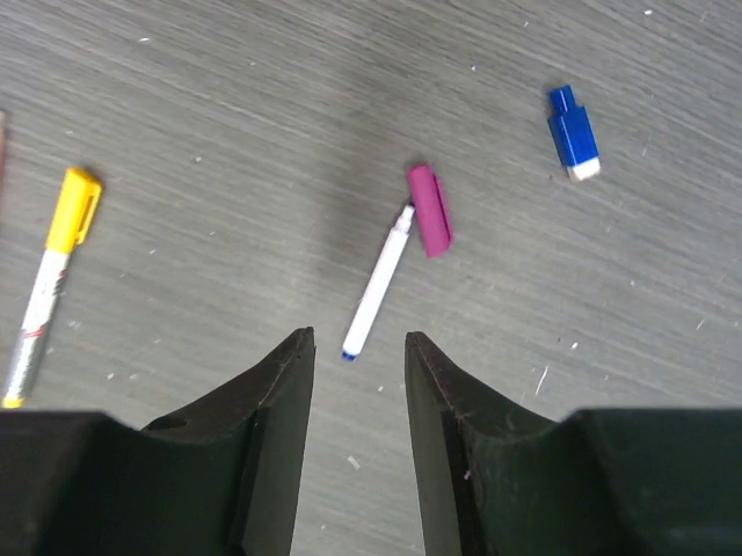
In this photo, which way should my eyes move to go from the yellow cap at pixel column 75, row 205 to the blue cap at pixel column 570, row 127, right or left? Right.
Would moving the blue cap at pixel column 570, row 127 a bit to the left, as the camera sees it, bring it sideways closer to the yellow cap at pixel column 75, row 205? Yes.
